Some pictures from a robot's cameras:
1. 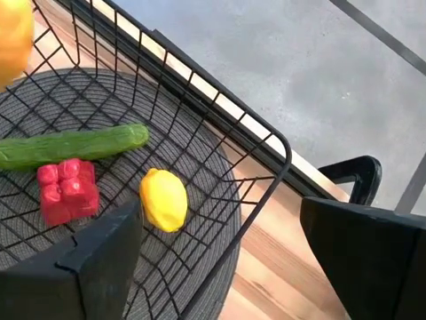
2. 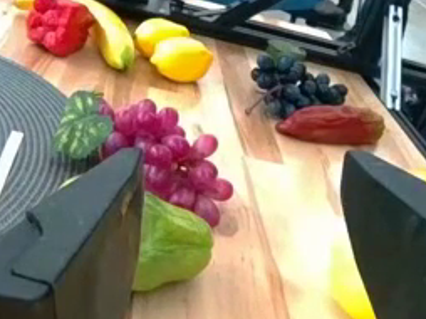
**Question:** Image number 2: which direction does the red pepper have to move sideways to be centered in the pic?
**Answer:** right

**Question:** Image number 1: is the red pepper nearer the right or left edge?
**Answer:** left

